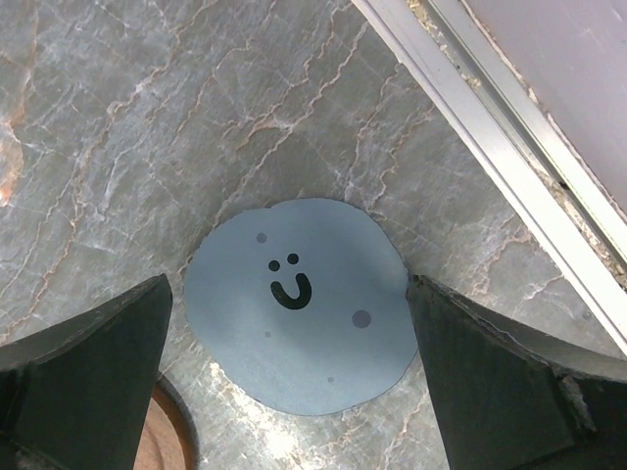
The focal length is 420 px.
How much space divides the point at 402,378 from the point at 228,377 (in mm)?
67

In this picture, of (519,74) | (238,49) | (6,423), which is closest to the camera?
(6,423)

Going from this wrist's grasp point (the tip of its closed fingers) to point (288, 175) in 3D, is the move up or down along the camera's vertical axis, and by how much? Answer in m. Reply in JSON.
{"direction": "up", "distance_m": 0.039}

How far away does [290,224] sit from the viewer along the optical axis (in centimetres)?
15.3

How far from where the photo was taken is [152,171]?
0.521ft

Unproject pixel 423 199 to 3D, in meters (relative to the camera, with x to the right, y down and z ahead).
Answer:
(0.039, -0.013, 0.154)

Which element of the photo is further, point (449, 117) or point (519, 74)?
point (519, 74)

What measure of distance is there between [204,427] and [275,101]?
0.431 ft

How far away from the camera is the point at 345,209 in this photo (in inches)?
6.06

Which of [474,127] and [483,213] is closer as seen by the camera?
[483,213]

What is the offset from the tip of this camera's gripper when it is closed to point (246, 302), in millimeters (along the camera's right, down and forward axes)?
(-16, 8, 7)

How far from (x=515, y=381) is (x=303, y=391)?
9.6 centimetres

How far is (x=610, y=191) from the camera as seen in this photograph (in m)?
0.191

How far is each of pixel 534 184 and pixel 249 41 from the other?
141mm

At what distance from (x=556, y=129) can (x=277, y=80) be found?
5.03 inches

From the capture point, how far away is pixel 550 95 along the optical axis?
0.182 m

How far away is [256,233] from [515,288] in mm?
96

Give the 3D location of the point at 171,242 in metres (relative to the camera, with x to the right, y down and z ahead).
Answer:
(-0.055, 0.003, 0.161)

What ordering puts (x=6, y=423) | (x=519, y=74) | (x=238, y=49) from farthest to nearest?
1. (x=519, y=74)
2. (x=238, y=49)
3. (x=6, y=423)

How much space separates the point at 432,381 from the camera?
0.128m

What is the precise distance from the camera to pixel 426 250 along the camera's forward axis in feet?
0.512

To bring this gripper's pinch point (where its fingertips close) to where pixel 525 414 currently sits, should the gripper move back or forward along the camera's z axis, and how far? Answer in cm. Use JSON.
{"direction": "back", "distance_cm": 7.1}

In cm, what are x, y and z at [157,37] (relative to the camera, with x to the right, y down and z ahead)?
(-5.8, -7.3, 15.3)

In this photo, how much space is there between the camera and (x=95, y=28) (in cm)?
15.4

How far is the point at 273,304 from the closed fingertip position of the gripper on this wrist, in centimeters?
1.2

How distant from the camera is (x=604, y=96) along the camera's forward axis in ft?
0.508

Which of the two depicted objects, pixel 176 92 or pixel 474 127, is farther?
pixel 474 127
